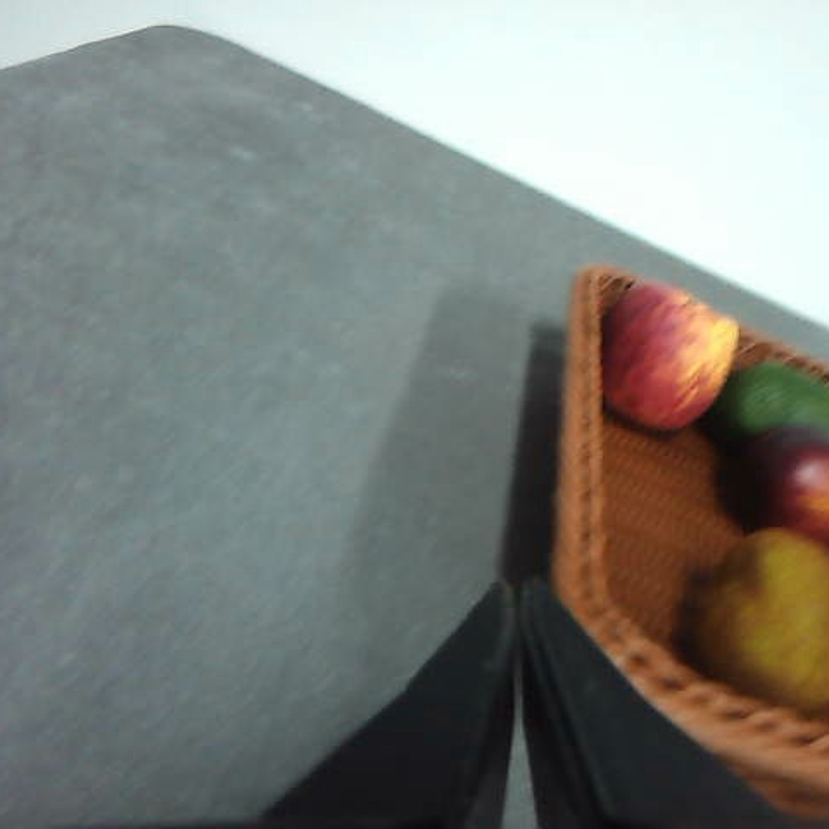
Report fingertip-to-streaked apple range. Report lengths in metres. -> 0.278 meters
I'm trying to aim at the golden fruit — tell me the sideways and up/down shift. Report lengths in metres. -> right: 0.090 meters; down: 0.090 meters
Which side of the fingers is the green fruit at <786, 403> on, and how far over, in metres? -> right: 0.139 meters
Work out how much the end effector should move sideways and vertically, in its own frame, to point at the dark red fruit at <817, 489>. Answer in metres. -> right: 0.135 meters; down: 0.086 meters
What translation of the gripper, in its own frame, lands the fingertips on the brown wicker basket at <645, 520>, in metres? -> right: 0.057 meters; down: 0.100 meters; forward: 0.215 meters
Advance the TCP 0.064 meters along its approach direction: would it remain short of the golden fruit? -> yes
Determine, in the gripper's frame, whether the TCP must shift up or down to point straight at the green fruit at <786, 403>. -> down
